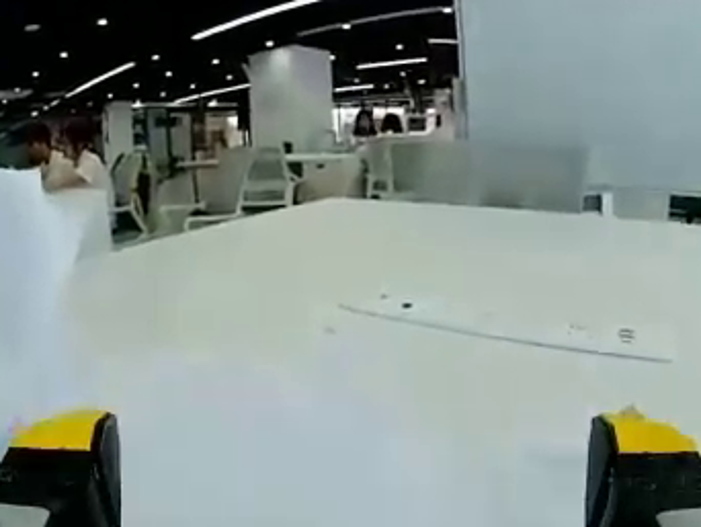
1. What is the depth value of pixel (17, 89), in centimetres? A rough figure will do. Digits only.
431
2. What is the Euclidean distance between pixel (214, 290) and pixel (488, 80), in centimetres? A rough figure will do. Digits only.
95
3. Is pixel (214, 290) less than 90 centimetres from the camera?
yep
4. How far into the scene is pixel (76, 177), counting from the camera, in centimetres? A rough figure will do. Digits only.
219
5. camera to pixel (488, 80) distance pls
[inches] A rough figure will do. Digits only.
42
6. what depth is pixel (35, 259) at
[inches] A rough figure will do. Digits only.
9
